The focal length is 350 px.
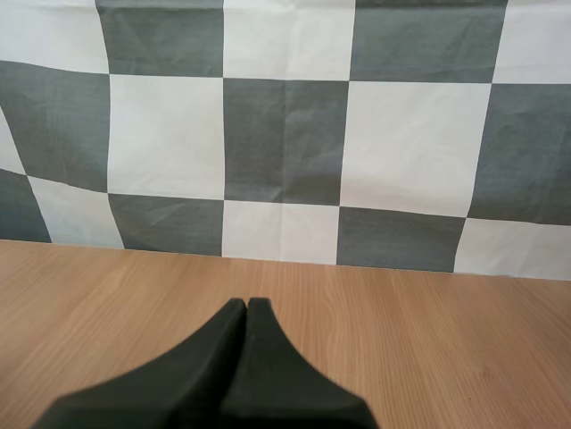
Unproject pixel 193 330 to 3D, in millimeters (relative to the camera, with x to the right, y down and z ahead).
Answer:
(-96, 114, 351)

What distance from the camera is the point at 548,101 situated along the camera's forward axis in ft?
1.243

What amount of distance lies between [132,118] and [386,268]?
0.400 metres

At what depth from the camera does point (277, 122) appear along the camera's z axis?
44.4cm

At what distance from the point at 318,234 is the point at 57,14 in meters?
0.434

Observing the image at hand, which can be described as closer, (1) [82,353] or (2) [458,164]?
(1) [82,353]

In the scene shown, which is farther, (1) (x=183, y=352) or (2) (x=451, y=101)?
(2) (x=451, y=101)

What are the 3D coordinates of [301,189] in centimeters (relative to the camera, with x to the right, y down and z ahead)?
(1.8, -3.9, 46.3)

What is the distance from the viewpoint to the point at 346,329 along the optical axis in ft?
1.188

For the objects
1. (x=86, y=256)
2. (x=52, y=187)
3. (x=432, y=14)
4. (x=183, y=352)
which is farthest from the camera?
(x=52, y=187)

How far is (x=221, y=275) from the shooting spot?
445 millimetres

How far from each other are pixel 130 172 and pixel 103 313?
199 mm

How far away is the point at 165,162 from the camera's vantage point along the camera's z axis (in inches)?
18.53

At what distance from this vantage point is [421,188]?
43.6 centimetres

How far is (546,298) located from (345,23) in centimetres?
41.0

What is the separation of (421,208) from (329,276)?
14.7 cm

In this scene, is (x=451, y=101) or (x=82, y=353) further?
(x=451, y=101)

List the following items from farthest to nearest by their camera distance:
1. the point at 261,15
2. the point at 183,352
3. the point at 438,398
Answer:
the point at 261,15 > the point at 438,398 > the point at 183,352

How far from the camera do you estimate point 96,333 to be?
340 mm

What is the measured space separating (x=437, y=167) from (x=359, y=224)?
0.393ft

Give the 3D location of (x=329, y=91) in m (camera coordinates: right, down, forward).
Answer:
(0.052, -0.155, 0.423)

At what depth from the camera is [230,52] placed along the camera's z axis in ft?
1.399

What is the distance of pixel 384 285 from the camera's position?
0.437 metres
